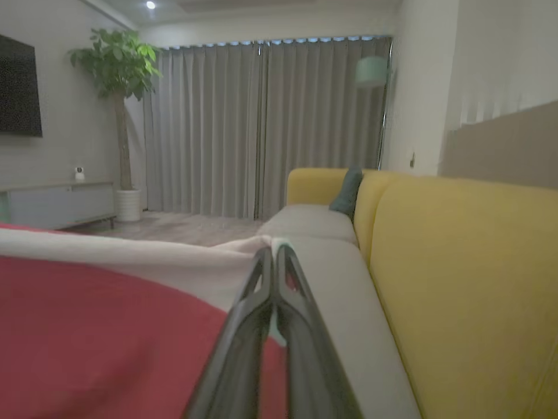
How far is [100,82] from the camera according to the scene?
287.7 cm

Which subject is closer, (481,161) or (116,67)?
(481,161)

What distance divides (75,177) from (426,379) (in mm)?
3225

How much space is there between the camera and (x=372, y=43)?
129.20 inches

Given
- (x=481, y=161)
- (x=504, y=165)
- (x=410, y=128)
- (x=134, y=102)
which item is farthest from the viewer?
(x=134, y=102)

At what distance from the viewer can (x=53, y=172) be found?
8.282ft

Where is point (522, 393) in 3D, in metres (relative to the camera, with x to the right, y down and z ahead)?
(0.251, 0.188, 0.275)

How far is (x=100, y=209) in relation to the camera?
2.68 meters

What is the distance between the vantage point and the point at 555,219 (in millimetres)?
329

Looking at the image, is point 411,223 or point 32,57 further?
point 32,57

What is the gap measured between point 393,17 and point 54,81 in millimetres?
3375

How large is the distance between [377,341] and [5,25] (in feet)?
10.55

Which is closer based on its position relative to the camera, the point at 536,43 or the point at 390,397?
the point at 390,397

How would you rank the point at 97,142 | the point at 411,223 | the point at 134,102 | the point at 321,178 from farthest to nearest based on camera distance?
the point at 134,102 → the point at 97,142 → the point at 321,178 → the point at 411,223

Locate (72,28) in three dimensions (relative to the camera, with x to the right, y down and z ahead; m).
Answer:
(-1.933, -1.698, 2.685)

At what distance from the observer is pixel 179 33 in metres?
3.56

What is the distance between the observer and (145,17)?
134.97 inches

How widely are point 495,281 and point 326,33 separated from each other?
358.8cm

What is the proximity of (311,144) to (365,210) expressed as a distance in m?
2.08

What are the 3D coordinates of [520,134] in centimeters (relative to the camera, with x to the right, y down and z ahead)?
(69.8, -21.6, 84.0)

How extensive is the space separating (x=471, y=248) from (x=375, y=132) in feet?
10.43

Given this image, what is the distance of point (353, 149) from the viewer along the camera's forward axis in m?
3.42

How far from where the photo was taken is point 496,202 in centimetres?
46.6
